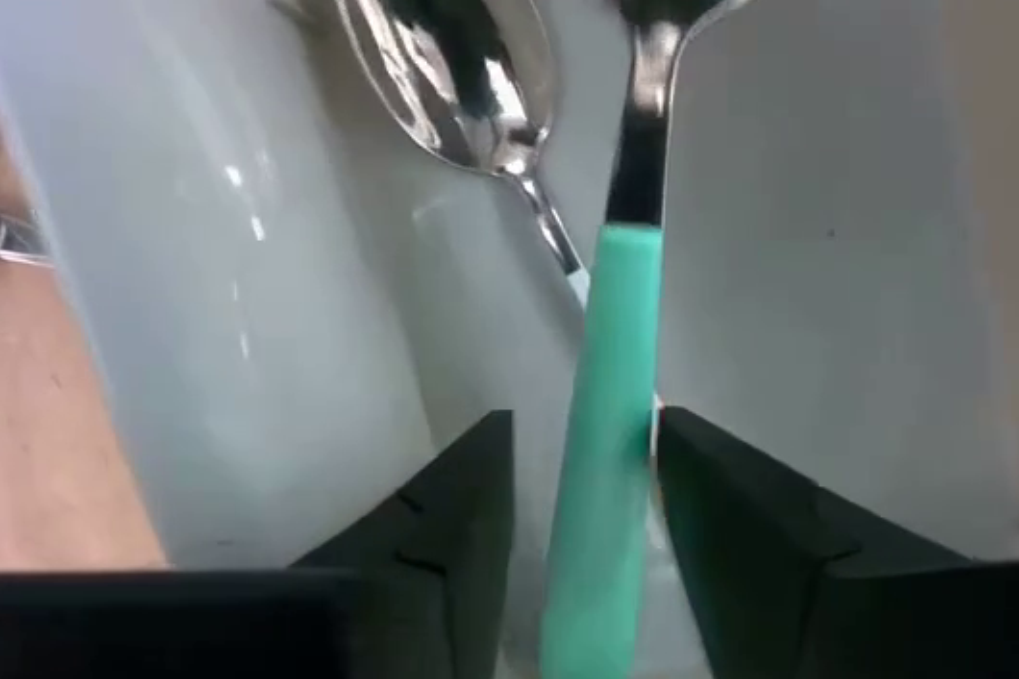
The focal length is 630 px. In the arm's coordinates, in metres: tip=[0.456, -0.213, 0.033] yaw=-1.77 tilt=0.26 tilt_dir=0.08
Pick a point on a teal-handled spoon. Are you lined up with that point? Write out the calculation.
Teal-handled spoon: pixel (602, 360)
Where the gripper would land: (600, 444)
Offset right in the picture: about 0.000 m
Offset up in the picture: about 0.016 m
Picture right, in the arm's axes = (cos(yaw), sin(yaw)) = (cos(-1.77), sin(-1.77)) = (-0.198, -0.980)
Picture up, in the arm's axes = (-sin(yaw), cos(yaw)) = (0.980, -0.198)
Move = offset right * picture right + offset up * picture up = 0.000 * (-0.198, -0.980) + 0.016 * (0.980, -0.198) = (0.016, -0.003) m
Target = tip + move = (0.456, -0.213) + (0.016, -0.003) = (0.472, -0.216) m
Distance to move = sqrt(0.016^2 + (-0.003)^2) = 0.016 m
Lined up (within 0.02 m)? 0.016 < 0.02, so yes
